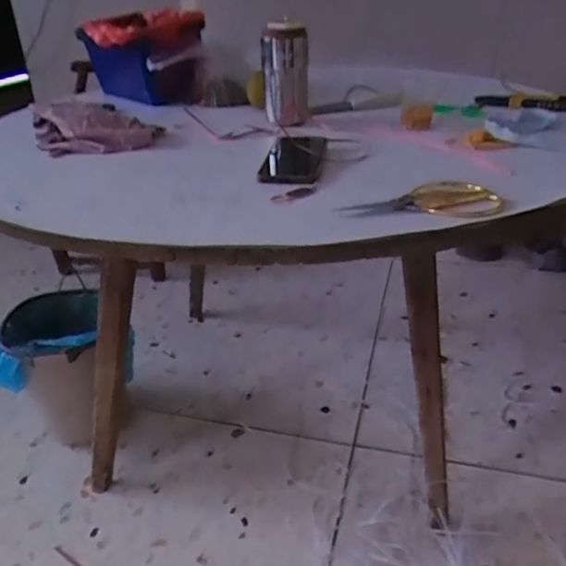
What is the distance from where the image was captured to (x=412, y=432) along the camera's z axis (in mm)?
1166

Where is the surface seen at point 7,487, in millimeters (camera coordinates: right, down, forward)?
(-536, 399, 1088)

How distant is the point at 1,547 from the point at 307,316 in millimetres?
861

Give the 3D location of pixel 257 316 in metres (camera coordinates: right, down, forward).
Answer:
(-0.069, 0.092, 1.525)

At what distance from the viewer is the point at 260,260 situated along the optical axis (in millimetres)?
546

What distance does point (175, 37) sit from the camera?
1.138 metres

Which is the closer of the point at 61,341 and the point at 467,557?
the point at 467,557

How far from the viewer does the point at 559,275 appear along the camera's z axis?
1.661 metres

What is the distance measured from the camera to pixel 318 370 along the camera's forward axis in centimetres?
134.6

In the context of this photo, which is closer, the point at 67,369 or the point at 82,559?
the point at 82,559

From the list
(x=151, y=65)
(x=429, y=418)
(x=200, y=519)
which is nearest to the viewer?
(x=429, y=418)

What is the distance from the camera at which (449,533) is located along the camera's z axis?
0.879 meters

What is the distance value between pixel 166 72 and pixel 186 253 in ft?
2.452

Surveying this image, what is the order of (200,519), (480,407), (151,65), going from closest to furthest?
(200,519)
(151,65)
(480,407)

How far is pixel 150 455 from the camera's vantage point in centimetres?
114.9

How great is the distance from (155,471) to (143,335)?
0.480 meters

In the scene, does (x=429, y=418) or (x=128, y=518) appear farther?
(x=128, y=518)

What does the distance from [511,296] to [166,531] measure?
44.26 inches

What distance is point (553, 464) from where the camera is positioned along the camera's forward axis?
106.5 cm

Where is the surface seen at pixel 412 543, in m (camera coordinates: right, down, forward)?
(0.206, 0.415, 0.891)

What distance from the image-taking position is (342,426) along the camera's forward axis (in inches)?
46.16

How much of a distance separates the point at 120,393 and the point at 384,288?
27.51 inches

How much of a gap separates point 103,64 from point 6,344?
639mm
